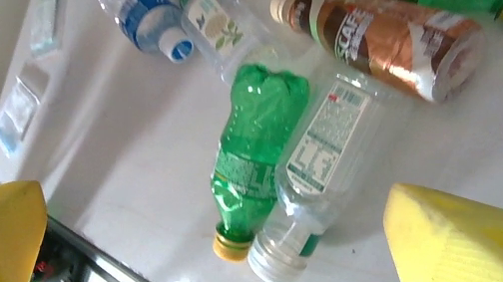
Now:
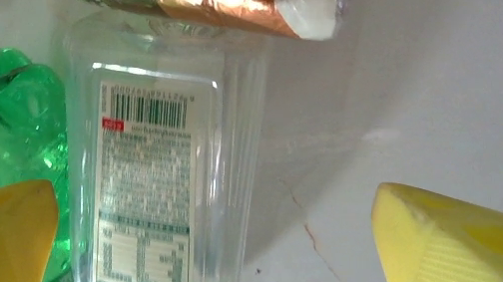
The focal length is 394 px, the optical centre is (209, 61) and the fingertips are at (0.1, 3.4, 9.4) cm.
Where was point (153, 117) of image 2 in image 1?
[349, 99]
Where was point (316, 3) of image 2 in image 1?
[426, 77]
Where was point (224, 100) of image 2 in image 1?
[381, 104]
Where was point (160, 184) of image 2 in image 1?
[339, 127]
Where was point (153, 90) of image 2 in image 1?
[354, 90]
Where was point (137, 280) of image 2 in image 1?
[307, 167]
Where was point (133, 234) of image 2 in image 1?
[317, 145]
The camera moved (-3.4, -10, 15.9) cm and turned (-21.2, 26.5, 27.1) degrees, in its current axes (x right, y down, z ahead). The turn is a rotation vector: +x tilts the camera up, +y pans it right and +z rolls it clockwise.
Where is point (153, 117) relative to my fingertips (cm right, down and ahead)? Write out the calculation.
Match in image 1: (349, 99)
Lens distortion: small
Without the rotation = (349, 99) rotated by (21.2, -26.5, -27.1) degrees = (134, -71)
Parallax in y = -71 - 117 = -188 px
Pixels from centre = -71 - 61 = -132 px
Depth = (focal length * move down - pixels from centre * move ahead) / parallax = (394 * (-10) - (-132) * 15.9) / (-188) = (-3940 - (-2098.8)) / (-188) = -1841.2 / (-188) = 9.8 cm
Right of the camera = (x - centre x) * depth / focal length = (153 - 209) * 9.8 / 394 = -1.4 cm
Down from the camera = (y - centre y) * depth / focal length = (117 - 61) * 9.8 / 394 = 1.4 cm
Offset = (right, down, depth) - fingertips = (-1.4, 1.4, 9.8) - (0.1, 3.4, 9.4) = (-1.5, -2.0, 0.4) cm
Would closing now pinch that exact spot? maybe
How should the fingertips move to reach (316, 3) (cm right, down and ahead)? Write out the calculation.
Match in image 1: (426, 77)
Lens distortion: small
Without the rotation = (426, 77) rotated by (21.2, -26.5, -27.1) degrees = (189, -121)
Parallax in x = 189 - 316 = -127 px
Pixels from centre = 189 - 209 = -20 px
Depth = (focal length * move right - pixels from centre * move ahead) / parallax = (394 * (-3.4) - (-20) * 15.9) / (-127) = (-1339.6 - (-318)) / (-127) = -1021.6 / (-127) = 8.0 cm
Right of the camera = (x - centre x) * depth / focal length = (316 - 209) * 8.0 / 394 = 2.2 cm
Down from the camera = (y - centre y) * depth / focal length = (3 - 61) * 8.0 / 394 = -1.2 cm
Offset = (right, down, depth) - fingertips = (2.2, -1.2, 8.0) - (0.1, 3.4, 9.4) = (2.1, -4.6, -1.4) cm
Would closing now pinch that exact spot? no
